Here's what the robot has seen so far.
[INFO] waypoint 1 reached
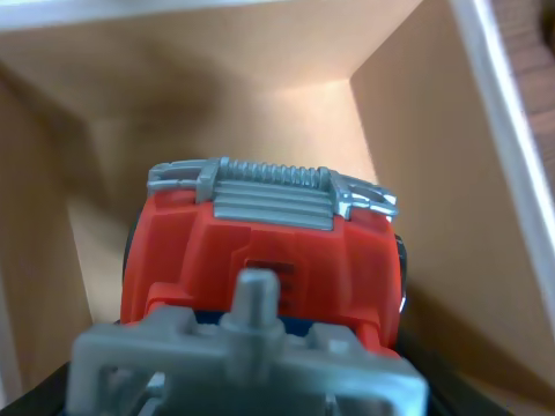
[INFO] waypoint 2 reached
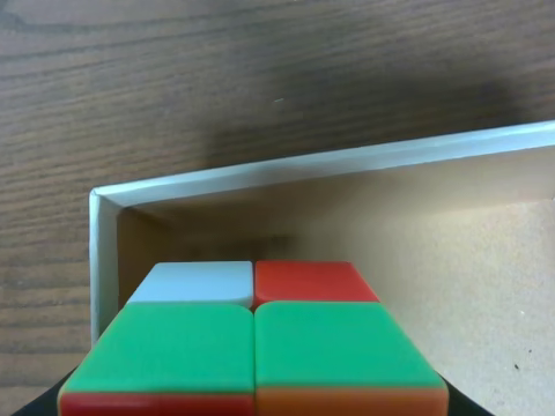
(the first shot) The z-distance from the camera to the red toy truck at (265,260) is 7.5 cm.
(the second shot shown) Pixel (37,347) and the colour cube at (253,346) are 17.4 cm apart.
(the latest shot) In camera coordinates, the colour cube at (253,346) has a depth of 6.4 cm.
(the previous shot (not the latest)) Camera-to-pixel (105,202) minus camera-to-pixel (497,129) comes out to 5.1 cm.
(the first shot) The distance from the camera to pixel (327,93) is 23.5 cm.
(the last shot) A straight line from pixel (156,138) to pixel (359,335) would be 17.2 cm long.
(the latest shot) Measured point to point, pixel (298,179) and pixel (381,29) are 16.0 cm apart.
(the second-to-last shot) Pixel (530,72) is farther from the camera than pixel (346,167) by 5.0 cm.
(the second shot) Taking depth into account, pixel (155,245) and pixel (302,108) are 11.5 cm apart.
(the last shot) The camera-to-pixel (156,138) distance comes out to 20.5 cm.
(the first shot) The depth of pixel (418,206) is 19.8 cm.
